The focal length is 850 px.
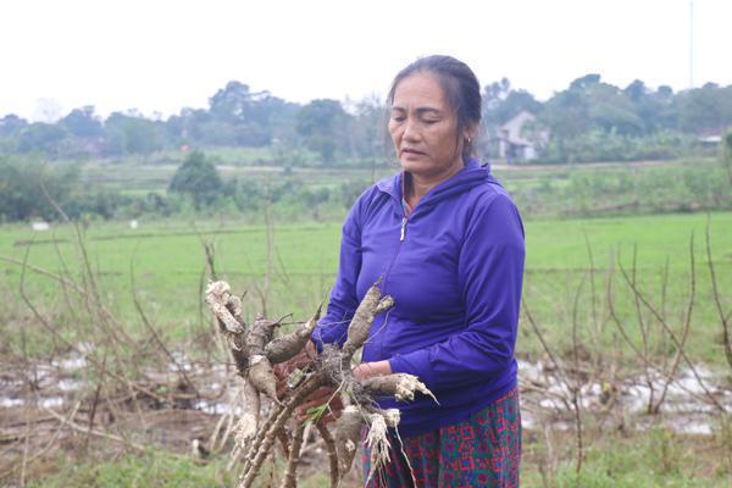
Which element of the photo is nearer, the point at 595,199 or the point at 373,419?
the point at 373,419

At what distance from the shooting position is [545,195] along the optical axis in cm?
2233

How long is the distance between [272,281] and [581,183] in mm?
14420

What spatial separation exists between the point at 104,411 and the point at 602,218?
1739 cm

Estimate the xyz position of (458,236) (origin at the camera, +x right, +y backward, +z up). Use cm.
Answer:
(20, -184, 2)

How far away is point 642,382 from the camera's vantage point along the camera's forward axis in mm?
5676

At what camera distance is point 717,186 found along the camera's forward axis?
20.2m

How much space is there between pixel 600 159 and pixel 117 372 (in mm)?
27051

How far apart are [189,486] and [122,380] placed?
93 cm

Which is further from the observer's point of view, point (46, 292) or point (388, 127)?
point (46, 292)

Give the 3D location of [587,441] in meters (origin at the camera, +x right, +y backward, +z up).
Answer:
(1.20, -4.62, -1.07)

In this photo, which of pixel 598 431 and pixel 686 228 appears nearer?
pixel 598 431

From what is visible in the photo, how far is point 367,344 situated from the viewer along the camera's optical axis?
2.00 metres

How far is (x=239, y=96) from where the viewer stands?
3762 cm

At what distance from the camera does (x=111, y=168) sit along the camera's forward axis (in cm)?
3044

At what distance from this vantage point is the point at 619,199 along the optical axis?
72.1 ft

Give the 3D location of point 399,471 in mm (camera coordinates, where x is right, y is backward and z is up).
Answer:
(78, -1982, -528)

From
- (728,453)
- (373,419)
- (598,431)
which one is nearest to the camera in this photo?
(373,419)

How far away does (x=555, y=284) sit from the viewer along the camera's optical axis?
10.6 meters

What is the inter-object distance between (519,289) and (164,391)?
4.12 meters

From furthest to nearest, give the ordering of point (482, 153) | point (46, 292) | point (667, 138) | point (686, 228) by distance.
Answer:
point (667, 138), point (686, 228), point (46, 292), point (482, 153)

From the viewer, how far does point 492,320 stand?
1.76m

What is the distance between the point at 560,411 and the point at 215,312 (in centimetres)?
356
